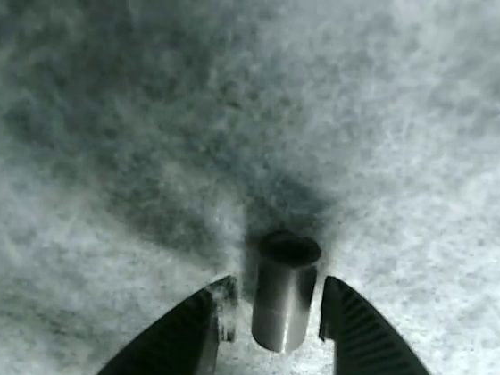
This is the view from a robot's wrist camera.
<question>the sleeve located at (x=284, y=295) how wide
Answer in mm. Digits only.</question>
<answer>15</answer>
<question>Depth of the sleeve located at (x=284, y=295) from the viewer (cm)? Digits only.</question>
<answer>10.8</answer>
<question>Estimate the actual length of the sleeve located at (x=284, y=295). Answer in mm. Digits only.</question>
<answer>35</answer>
